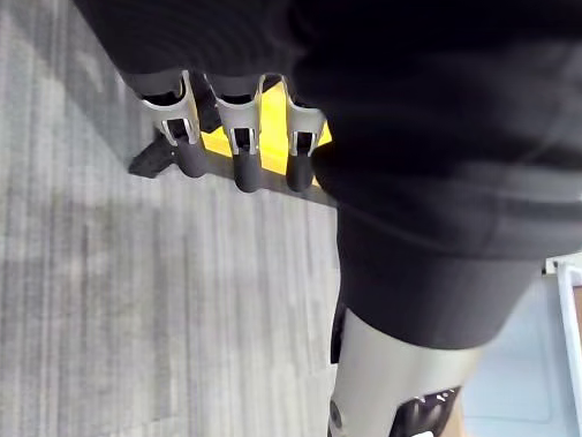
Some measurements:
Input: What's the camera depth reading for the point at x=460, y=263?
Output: Somewhere near 5.6 cm.
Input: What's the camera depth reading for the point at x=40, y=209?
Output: Somewhere near 56.3 cm.
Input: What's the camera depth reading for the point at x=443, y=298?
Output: Somewhere near 6.0 cm.
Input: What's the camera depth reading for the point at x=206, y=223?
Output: Somewhere near 75.7 cm.
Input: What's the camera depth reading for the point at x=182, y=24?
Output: Somewhere near 6.4 cm.
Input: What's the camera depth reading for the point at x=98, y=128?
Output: Somewhere near 65.2 cm.
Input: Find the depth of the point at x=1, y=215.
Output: Approximately 52.9 cm.
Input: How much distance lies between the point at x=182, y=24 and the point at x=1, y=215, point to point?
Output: Roughly 60.8 cm in a straight line.
